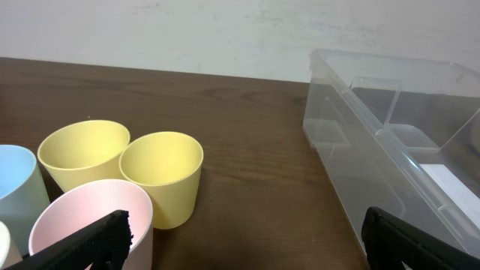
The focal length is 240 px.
- the yellow cup at 162,157 grasp width (inches): 2.5
- the yellow cup at 162,157 major axis length (inches): 3.7
- depth reading for the yellow cup at 162,157 (inches): 10.8
